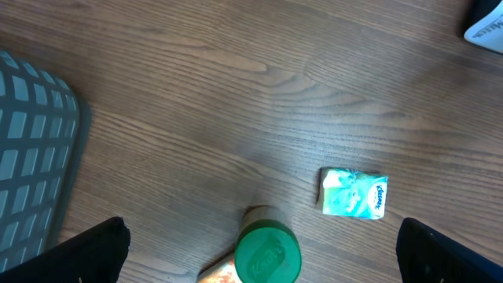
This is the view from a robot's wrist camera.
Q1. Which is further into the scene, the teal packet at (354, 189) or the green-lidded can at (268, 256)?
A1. the teal packet

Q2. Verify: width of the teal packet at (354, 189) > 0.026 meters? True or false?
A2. true

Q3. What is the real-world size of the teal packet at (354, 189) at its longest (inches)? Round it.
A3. approx. 3 inches

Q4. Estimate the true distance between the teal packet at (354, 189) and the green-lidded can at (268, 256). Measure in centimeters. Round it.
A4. approx. 13 centimeters

